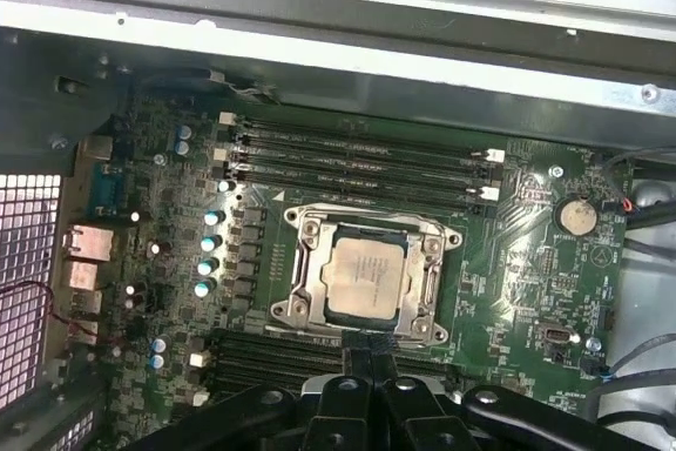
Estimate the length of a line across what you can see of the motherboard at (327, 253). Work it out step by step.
Physical size ≈ 29.9 cm
Opposite edges: (115, 268), (623, 233)
Size in pixels = sqrt((623 - 115)^2 + (268 - 233)^2) = 509 px
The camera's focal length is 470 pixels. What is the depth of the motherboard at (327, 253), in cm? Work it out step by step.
Depth = focal length * physical size / size in pixels = 470 * 29.9 / 509 = 27.6 cm
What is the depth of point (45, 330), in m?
0.242
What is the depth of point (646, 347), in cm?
27.7
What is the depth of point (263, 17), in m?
0.121
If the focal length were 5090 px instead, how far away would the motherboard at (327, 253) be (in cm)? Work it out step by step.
Depth = focal length * physical size / size in pixels = 5090 * 29.9 / 509 = 299.0 cm
